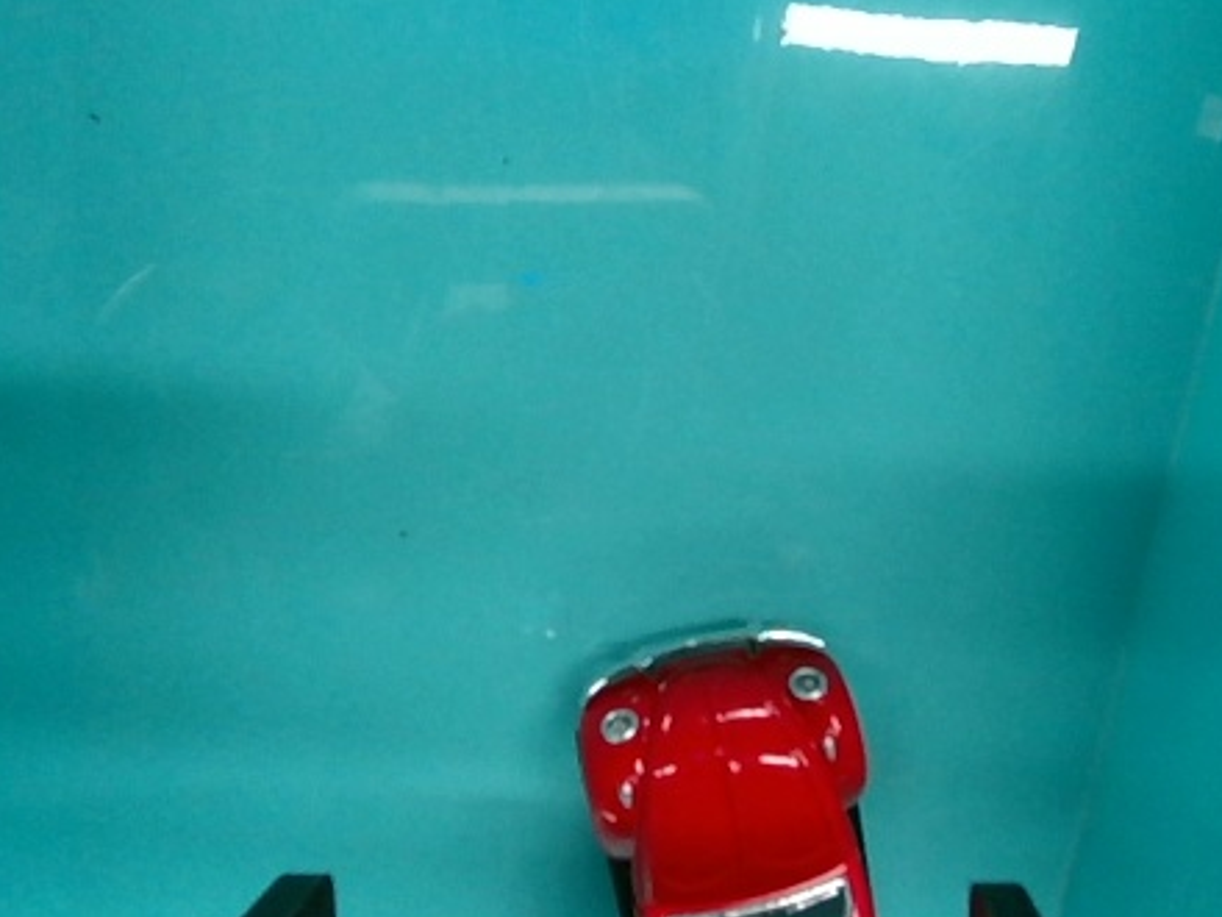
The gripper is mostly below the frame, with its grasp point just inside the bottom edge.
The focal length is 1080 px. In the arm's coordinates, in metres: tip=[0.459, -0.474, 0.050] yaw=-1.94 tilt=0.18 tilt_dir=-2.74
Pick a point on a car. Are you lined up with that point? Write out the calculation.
Car: at (720, 746)
Where the gripper would land: (649, 811)
Error right in the image ≈ 0.013 m
Error up in the image ≈ 0.010 m
Image right, in the arm's axes = (cos(yaw), sin(yaw)) = (cos(-1.94), sin(-1.94)) = (-0.361, -0.933)
Image up, in the arm's axes = (-sin(yaw), cos(yaw)) = (0.933, -0.361)
Move = error right * image right + error up * image up = 0.013 * (-0.361, -0.933) + 0.010 * (0.933, -0.361) = (0.005, -0.016) m
New position = tip + move = (0.459, -0.474) + (0.005, -0.016) = (0.464, -0.490) m
Distance to move = sqrt(0.005^2 + (-0.016)^2) = 0.017 m
Lined up (within 0.02 m)? 0.017 < 0.02, so yes
